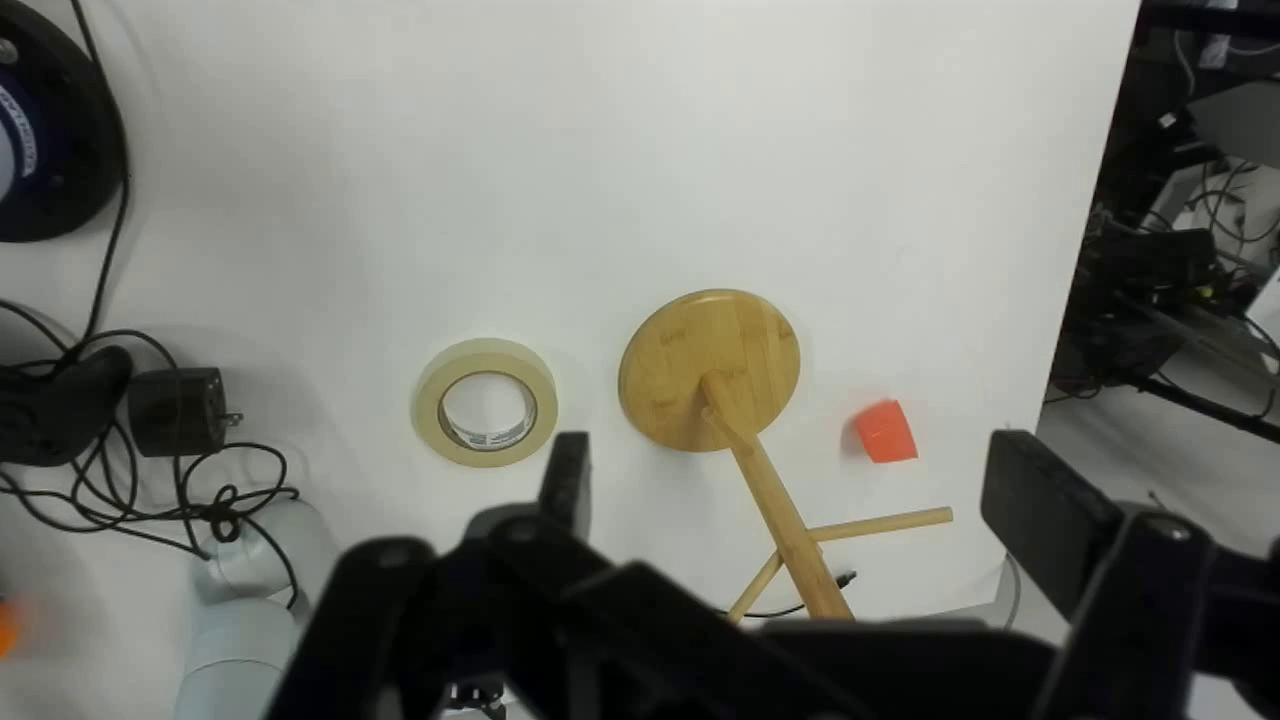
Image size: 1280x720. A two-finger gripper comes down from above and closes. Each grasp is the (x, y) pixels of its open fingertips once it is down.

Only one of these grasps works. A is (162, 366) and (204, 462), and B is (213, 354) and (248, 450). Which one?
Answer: A

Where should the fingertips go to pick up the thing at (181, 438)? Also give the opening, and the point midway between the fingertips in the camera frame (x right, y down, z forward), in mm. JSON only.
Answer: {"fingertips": [[111, 383], [238, 435]], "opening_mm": 90, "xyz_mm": [-348, 37, 550]}

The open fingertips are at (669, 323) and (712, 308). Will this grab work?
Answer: No

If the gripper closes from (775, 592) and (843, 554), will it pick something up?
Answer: Yes

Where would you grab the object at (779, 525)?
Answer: [[782, 592], [843, 570]]

